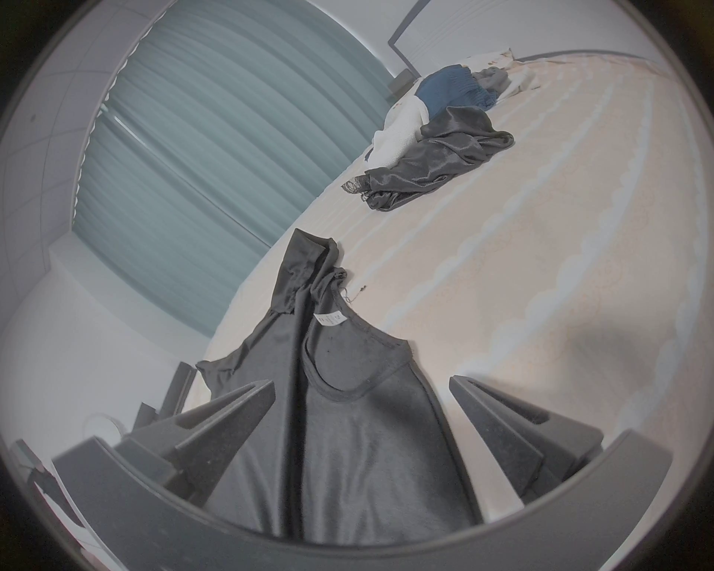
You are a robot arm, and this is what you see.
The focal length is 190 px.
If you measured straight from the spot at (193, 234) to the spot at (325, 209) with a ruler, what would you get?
61.9 in
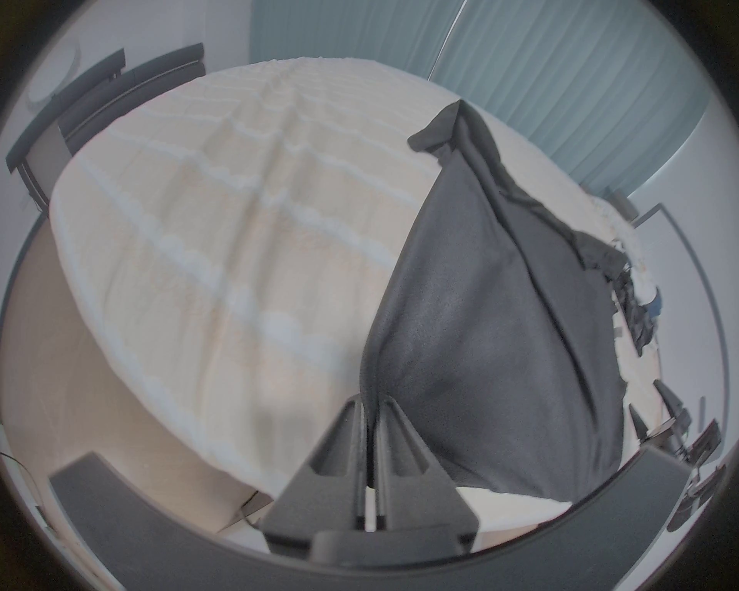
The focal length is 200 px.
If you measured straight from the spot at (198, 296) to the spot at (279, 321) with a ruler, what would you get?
2.1 in
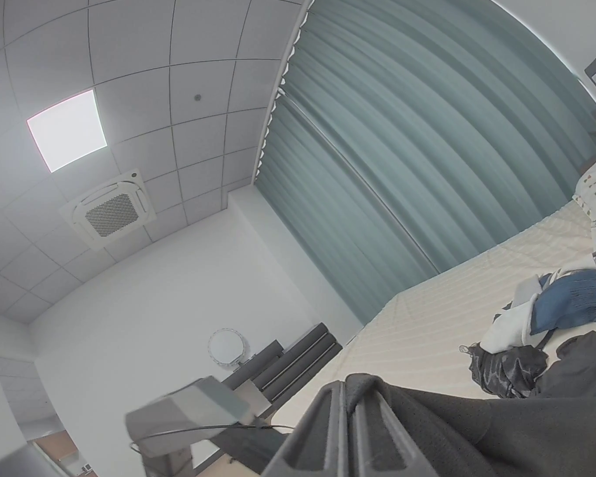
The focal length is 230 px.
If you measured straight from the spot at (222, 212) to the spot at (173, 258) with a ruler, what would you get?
42.1 in
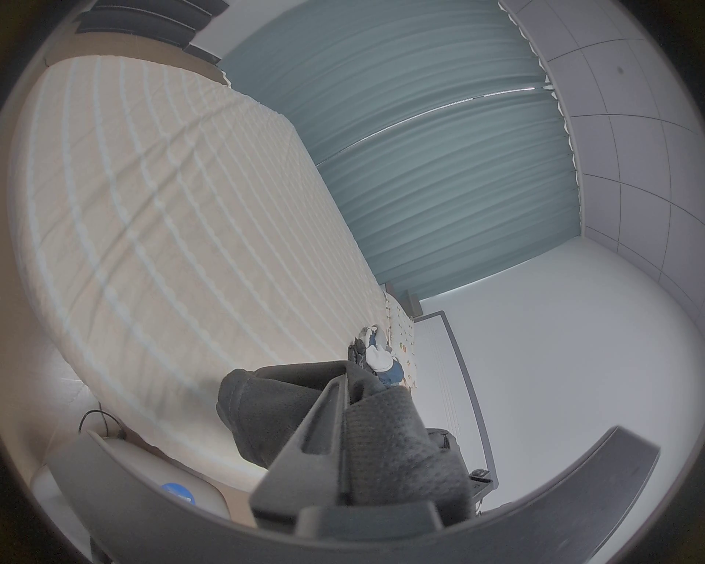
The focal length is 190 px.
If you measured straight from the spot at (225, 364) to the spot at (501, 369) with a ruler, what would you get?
58.7 in
